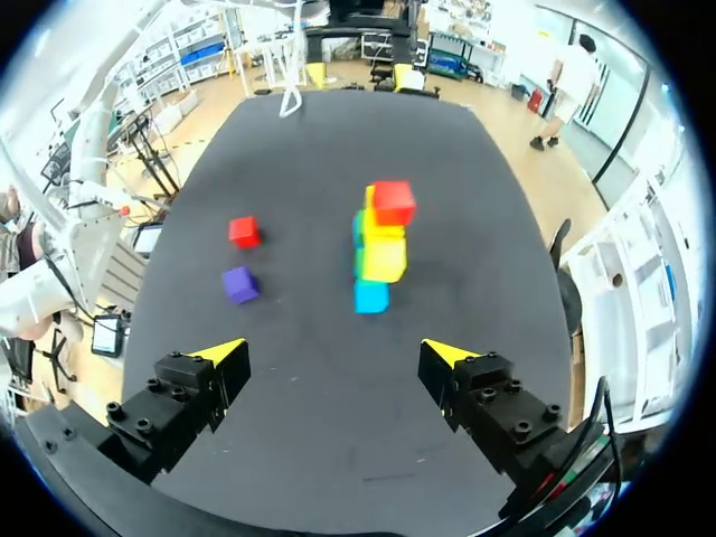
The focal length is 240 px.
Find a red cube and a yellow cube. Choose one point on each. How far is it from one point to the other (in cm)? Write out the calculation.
Red cube: pixel (394, 204), depth ≈ 18.5 cm
Yellow cube: pixel (384, 252), depth ≈ 19.9 cm
Gap across the image ≈ 3.9 cm
Depth gap = 19.9 − 18.5 = 1.4 cm
Total distance = √(gap across the image² + depth gap²) = √(3.9² + 1.4²) = 4.1 cm
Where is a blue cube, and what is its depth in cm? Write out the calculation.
Pixel: (371, 293)
Edge pixels: (355, 296), (388, 296)
Apparent size = 388 − 355 = 33 px
Actual size ≈ 3.5 cm
Depth = focal length × actual size ÷ apparent size = 240 × 3.5 ÷ 33 = 25.5 cm
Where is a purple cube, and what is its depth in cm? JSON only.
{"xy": [239, 282], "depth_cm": 24.6}
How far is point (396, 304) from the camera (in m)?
0.27
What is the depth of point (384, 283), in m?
0.25
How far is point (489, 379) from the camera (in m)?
0.06
